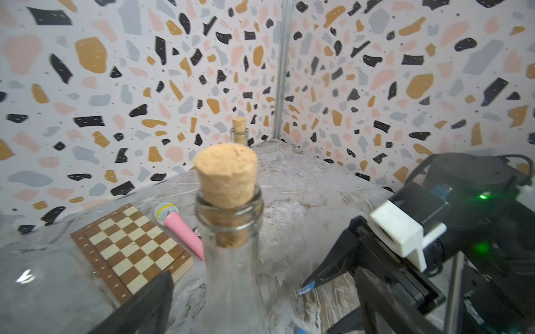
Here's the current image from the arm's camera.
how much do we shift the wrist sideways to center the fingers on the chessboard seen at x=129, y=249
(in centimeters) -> left 26.8
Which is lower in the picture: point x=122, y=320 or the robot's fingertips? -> point x=122, y=320
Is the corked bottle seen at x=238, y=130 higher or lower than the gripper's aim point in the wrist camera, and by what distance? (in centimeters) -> up 1.3
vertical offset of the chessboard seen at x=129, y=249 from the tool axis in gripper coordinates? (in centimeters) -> down 20.5
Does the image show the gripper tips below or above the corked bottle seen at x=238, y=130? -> below
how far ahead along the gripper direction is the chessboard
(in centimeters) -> 20.6
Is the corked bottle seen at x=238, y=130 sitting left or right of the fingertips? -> left
